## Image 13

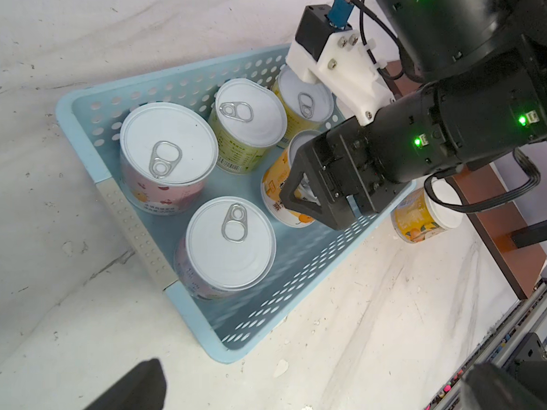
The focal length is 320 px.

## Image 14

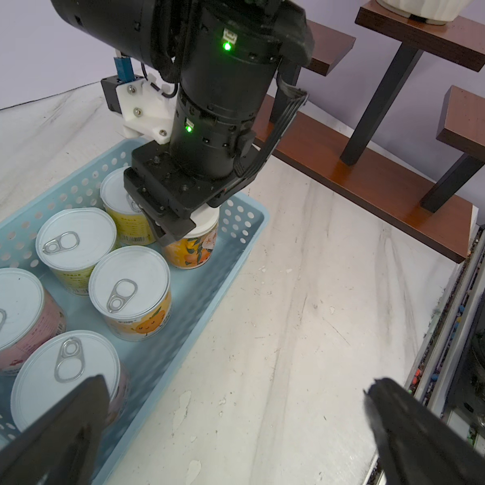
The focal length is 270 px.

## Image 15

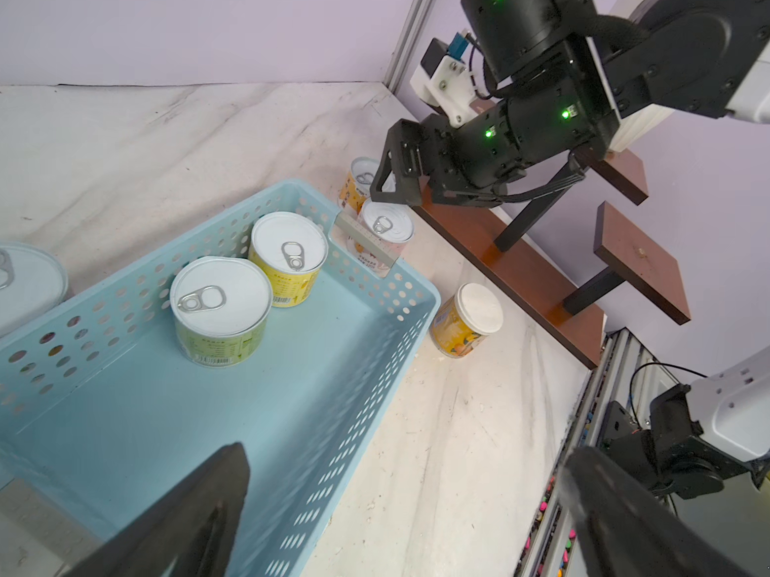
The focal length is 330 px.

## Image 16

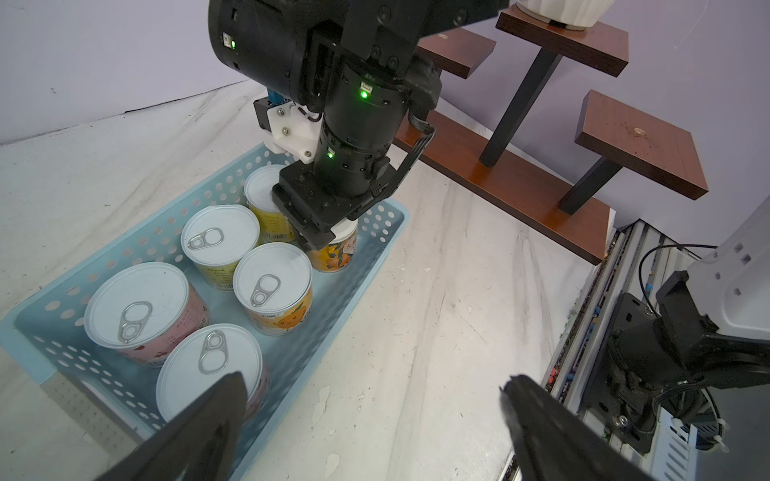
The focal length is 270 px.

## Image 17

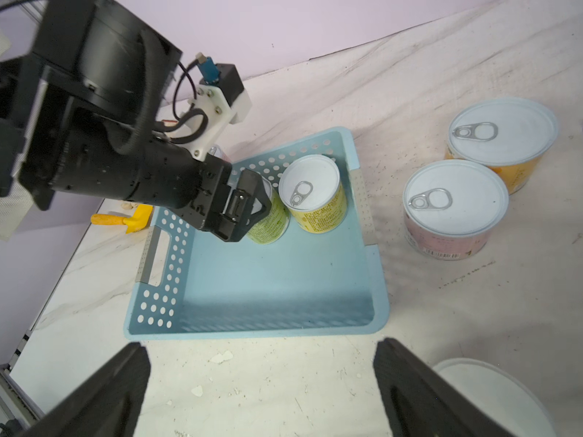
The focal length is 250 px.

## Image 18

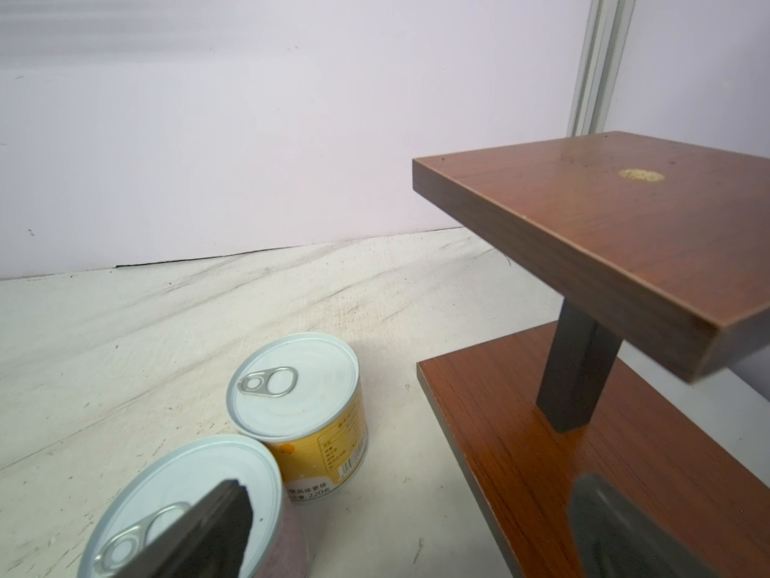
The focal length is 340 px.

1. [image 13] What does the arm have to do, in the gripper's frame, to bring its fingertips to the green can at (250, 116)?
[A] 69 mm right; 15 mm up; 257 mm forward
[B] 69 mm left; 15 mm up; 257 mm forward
B
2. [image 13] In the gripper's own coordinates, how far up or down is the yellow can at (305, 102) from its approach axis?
18 mm up
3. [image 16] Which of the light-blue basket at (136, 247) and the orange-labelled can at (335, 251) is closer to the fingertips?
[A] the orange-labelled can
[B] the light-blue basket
A
